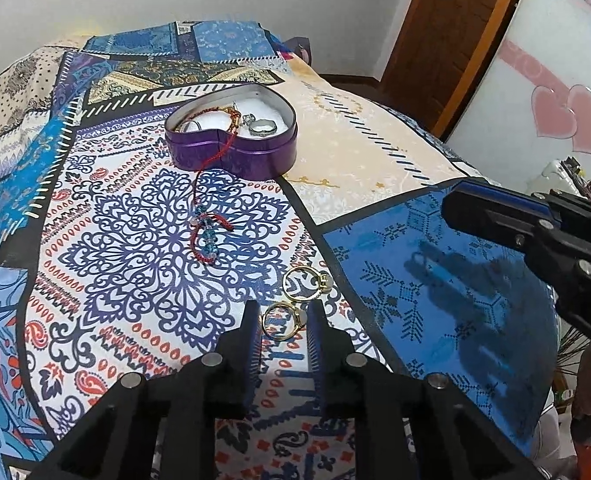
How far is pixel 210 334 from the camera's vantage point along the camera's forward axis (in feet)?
0.38

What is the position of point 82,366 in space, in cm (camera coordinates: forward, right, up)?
(7.4, -8.5, -5.2)

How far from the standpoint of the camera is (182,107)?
0.617 feet

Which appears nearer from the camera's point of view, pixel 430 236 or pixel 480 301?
pixel 480 301

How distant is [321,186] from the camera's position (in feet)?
0.59

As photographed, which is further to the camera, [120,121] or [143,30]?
[143,30]

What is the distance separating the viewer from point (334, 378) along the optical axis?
0.07 metres

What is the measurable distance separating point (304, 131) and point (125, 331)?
206 mm

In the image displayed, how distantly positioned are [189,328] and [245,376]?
0.164 feet

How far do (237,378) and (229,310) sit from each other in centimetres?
5.5

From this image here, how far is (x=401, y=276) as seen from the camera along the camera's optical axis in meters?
0.15

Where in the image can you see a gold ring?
(279, 320)

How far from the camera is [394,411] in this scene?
56 millimetres

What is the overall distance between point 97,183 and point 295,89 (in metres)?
0.23

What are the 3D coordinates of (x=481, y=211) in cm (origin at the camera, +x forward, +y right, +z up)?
(9.2, 7.7, 1.2)

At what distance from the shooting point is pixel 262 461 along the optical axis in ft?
0.25

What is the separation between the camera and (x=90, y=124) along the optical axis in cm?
19.3

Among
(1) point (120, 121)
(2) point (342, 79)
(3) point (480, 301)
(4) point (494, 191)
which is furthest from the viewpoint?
(2) point (342, 79)
